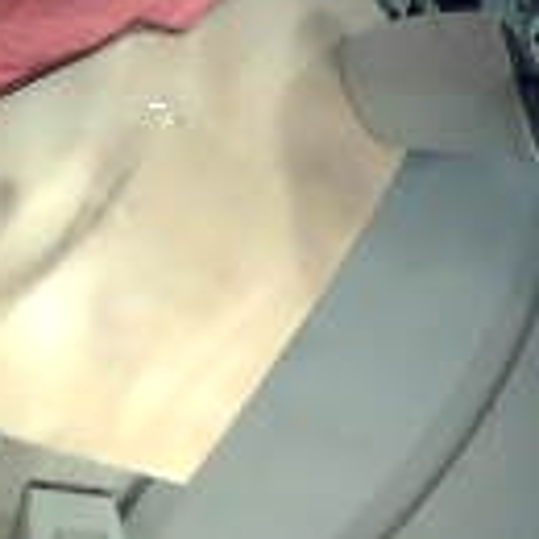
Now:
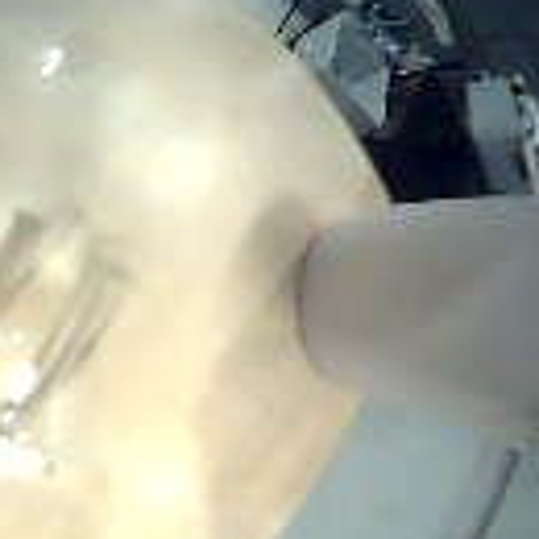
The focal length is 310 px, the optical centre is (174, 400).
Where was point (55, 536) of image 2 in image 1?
[177, 178]
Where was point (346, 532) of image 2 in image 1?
[391, 353]
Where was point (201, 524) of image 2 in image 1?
[284, 209]
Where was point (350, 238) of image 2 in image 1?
[367, 31]
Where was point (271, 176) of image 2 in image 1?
out of view
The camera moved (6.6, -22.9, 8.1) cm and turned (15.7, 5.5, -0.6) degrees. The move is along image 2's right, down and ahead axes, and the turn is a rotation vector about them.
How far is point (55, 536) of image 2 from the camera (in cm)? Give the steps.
Same point in image 1: (177, 178)
Lens distortion: too large to triangulate
Estimated depth ≈ 20.9 cm
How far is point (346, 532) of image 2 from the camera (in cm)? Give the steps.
Same point in image 1: (391, 353)
Lens distortion: too large to triangulate
Estimated depth ≈ 63.2 cm
